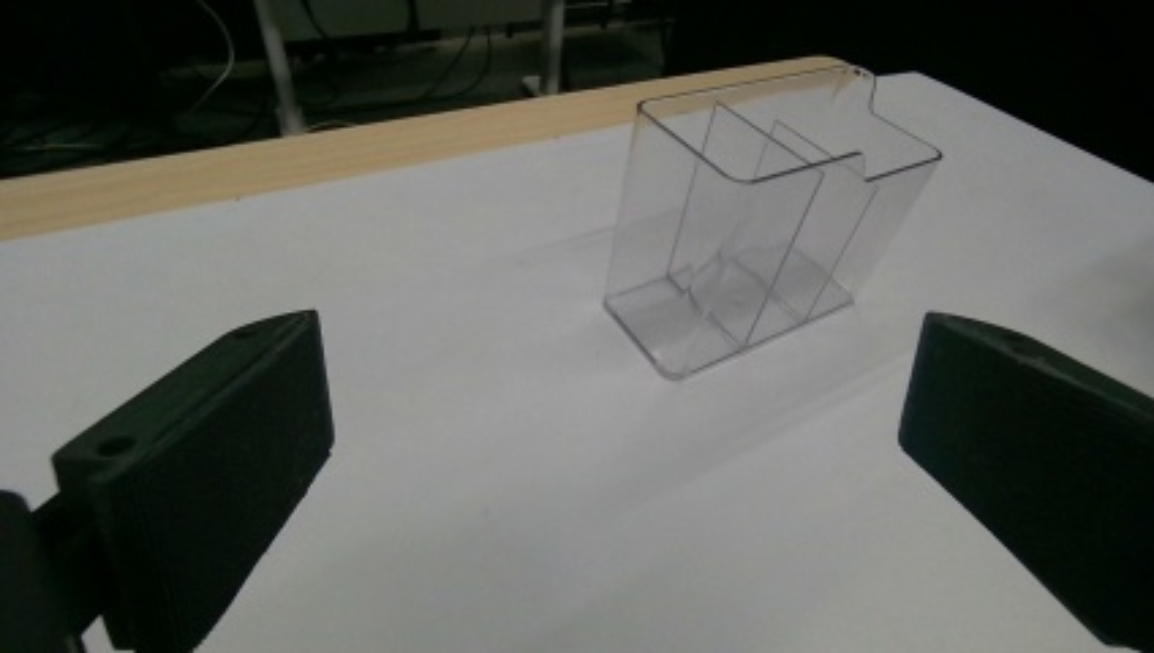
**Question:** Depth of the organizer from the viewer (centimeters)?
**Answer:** 19.4

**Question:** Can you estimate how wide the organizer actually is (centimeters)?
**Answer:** 14.6

